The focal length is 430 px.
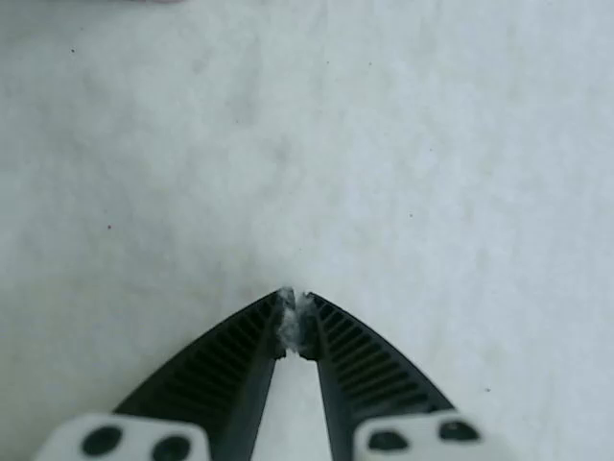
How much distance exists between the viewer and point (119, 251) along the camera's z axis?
153mm

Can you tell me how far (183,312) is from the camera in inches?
6.03

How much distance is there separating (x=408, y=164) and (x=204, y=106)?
82mm

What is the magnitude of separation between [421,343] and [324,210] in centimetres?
6.3

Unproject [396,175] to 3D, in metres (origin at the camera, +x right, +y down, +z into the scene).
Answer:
(0.032, -0.022, 0.172)

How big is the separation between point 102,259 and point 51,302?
0.070ft

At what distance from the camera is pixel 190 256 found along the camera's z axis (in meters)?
0.16

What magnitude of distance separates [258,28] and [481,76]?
3.70 inches

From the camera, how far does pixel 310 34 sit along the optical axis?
175 millimetres

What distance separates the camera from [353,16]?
0.585 ft

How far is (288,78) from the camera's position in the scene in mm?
171

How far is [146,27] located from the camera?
0.530ft

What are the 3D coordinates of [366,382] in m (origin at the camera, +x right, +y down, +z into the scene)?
(0.011, 0.032, 0.093)

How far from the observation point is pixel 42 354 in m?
0.14

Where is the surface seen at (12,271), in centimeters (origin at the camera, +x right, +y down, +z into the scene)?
(-10.0, 1.3, 14.3)

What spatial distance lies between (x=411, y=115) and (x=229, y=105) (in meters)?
0.07

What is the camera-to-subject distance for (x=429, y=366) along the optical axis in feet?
0.55

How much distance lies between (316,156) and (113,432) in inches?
4.62
